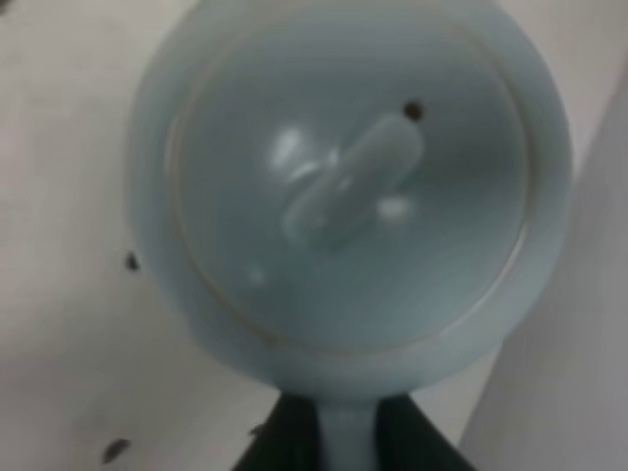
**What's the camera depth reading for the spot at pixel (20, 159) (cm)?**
17.9 cm

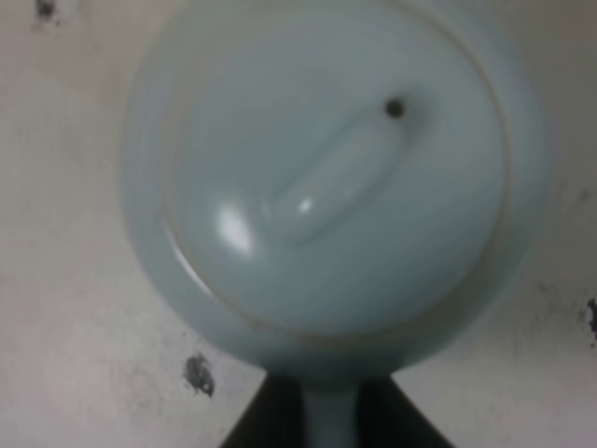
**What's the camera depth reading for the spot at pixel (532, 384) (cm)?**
15.7 cm

